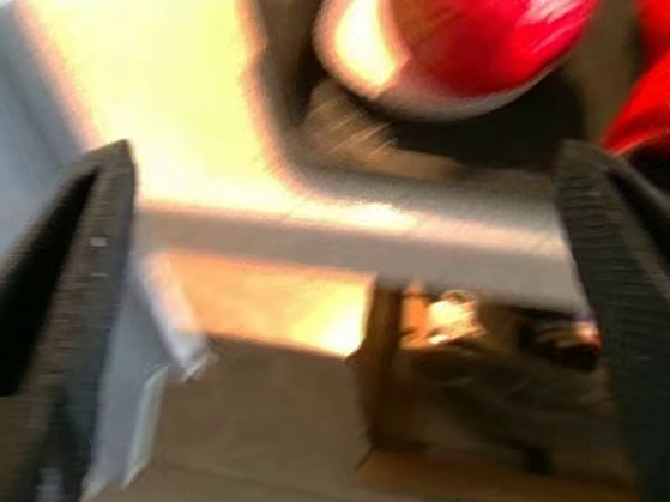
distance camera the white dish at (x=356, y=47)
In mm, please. ~322mm
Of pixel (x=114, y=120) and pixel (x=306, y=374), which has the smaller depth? pixel (x=114, y=120)
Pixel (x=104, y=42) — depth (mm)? ~369mm
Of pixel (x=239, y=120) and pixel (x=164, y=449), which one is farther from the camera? pixel (x=164, y=449)
